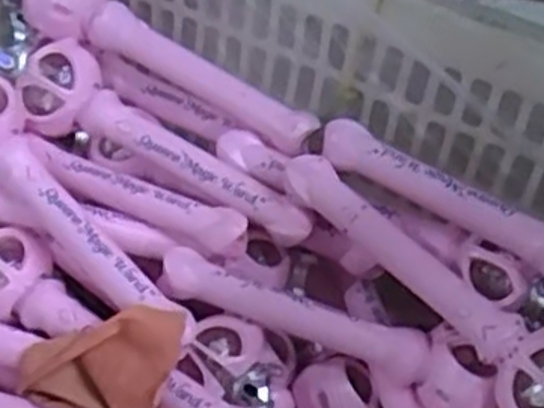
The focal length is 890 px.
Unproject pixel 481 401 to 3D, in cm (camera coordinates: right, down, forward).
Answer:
(18.5, 17.5, 78.8)

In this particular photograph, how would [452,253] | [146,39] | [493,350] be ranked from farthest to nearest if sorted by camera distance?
[146,39], [452,253], [493,350]

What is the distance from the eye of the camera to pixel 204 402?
0.764 m

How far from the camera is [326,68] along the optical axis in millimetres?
898

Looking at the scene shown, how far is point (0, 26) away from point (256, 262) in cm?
39.8

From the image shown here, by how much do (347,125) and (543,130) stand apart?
18.0 cm

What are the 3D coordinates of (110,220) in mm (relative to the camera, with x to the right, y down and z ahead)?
(-161, 17, 882)

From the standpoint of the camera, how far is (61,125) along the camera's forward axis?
2.968 feet

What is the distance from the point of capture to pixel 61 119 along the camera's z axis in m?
0.896

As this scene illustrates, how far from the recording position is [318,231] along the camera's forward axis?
89.5 cm

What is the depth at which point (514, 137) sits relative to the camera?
82.9cm

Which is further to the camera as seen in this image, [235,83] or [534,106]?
[235,83]

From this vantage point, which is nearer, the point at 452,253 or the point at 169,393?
the point at 169,393

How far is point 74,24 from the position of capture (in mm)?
921

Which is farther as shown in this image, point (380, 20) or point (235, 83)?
point (235, 83)

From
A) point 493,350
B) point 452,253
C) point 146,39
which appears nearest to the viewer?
point 493,350

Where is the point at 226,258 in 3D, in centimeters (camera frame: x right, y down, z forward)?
(-4.5, 5.4, 88.5)

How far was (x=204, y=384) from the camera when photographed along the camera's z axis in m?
0.802

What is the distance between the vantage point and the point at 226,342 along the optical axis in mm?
838

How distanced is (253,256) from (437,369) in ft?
0.712

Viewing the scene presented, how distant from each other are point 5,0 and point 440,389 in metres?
0.604

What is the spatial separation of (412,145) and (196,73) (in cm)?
24.4

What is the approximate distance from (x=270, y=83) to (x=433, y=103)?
189 millimetres
